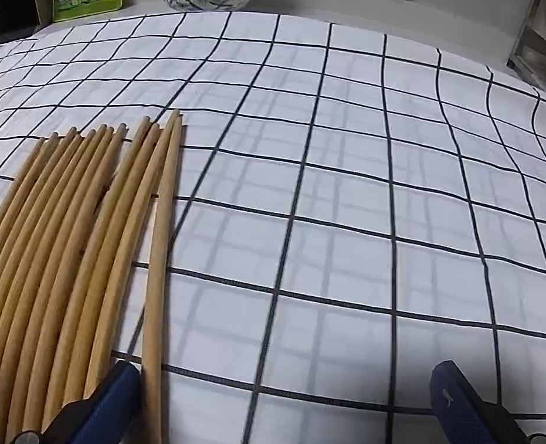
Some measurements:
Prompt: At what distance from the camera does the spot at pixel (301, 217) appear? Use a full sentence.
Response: The spot at pixel (301, 217) sits 16.1 cm from the camera.

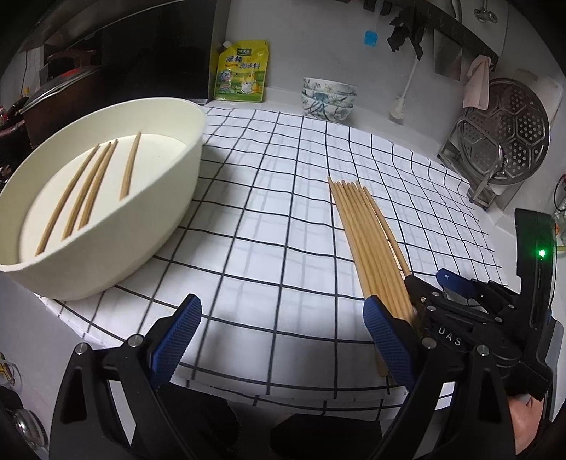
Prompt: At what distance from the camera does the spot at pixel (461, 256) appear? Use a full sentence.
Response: The spot at pixel (461, 256) sits 23.6 cm from the camera.

